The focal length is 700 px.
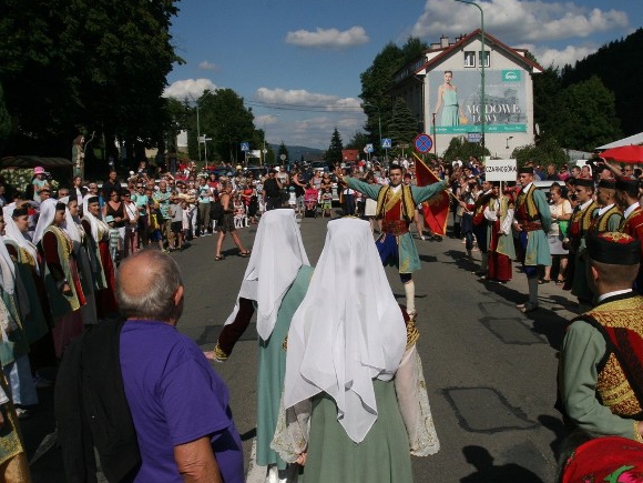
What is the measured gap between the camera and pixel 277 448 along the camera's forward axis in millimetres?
3315

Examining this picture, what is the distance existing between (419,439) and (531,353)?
5.48m

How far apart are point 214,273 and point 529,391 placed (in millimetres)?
9638

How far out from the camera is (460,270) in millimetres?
14883

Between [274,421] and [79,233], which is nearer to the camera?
[274,421]

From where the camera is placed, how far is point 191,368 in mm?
2511

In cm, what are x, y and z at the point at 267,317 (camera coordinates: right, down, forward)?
(-32, 44, 416)

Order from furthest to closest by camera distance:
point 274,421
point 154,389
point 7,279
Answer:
point 7,279 > point 274,421 > point 154,389

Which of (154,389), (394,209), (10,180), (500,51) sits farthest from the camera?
(500,51)

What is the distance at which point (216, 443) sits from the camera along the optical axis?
2.60 metres

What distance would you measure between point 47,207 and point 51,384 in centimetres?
209

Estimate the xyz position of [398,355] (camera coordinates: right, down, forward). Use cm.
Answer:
(35, 51, 314)

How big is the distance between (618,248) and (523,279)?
428 inches

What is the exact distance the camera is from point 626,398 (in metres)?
2.83

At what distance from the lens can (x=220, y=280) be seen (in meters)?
14.5

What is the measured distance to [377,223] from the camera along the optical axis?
11.6 meters

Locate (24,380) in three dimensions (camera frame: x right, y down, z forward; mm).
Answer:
(-2850, 1335, 6879)

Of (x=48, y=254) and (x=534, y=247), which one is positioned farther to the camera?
(x=534, y=247)

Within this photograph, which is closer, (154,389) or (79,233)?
(154,389)

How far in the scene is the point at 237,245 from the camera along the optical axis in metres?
19.3

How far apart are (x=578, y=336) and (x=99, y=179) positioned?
45.3m

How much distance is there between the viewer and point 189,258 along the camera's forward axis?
61.4 ft

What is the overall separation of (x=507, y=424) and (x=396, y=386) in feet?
10.6
